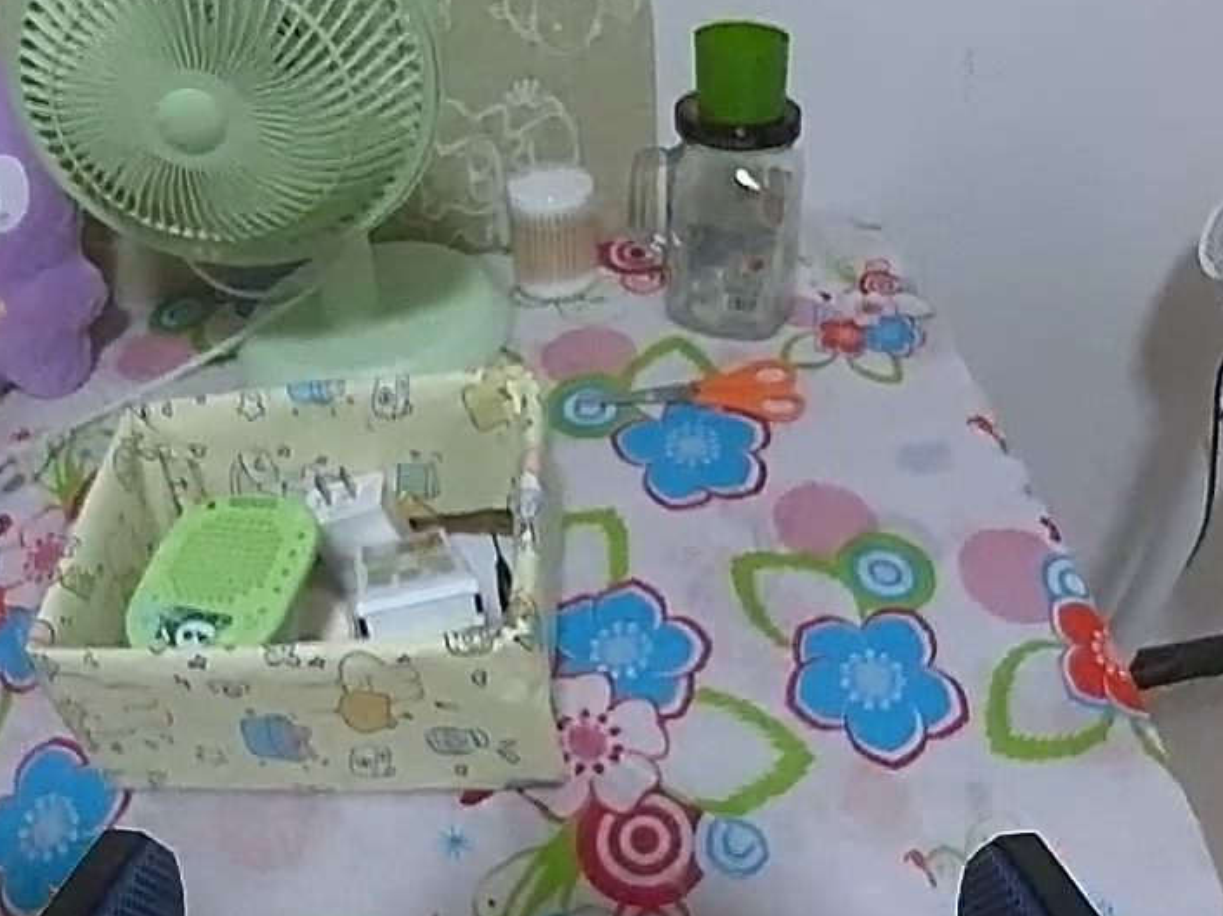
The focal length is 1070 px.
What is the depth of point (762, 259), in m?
0.59
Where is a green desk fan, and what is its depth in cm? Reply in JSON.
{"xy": [224, 59], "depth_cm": 41.0}
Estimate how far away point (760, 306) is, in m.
0.62
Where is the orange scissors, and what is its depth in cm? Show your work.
Pixel: (753, 389)
Edge pixels: (637, 400), (800, 388)
Size in pixels = sqrt((800 - 637)^2 + (400 - 388)^2) = 163 px
Actual size ≈ 9.5 cm
Distance = focal length * actual size / size in pixels = 1070 * 9.5 / 163 = 62.4 cm
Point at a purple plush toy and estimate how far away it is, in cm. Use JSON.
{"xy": [13, 294], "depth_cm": 60.1}
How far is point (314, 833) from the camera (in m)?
0.42
